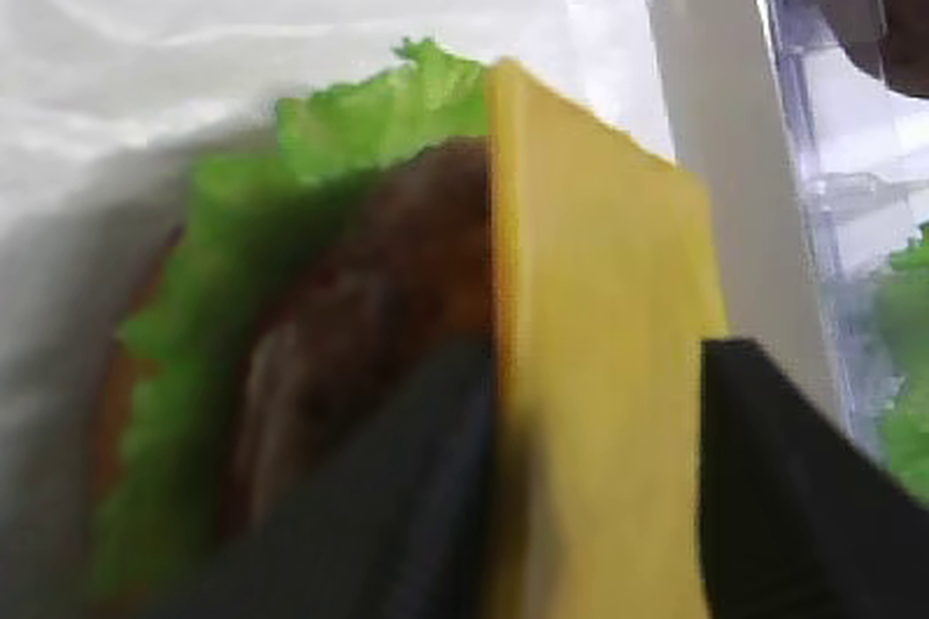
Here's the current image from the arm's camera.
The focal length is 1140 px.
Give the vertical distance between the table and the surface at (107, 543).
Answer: 2.0 cm
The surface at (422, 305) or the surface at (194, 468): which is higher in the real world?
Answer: the surface at (422, 305)
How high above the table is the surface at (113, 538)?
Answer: 2.0 cm
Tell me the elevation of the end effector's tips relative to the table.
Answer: 6.7 cm
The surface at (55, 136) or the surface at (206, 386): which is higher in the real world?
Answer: the surface at (206, 386)
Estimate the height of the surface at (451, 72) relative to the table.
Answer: 2.0 cm
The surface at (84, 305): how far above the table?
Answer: 0.0 cm
